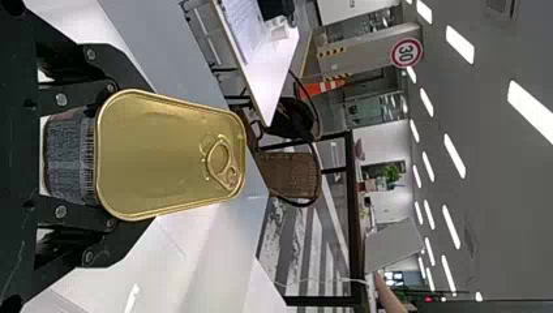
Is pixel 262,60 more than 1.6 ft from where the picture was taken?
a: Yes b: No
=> a
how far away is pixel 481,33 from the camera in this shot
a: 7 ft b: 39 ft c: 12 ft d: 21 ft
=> c
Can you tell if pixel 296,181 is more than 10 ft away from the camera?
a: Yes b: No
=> b
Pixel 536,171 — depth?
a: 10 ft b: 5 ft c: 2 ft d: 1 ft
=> a
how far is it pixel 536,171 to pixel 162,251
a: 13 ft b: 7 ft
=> a
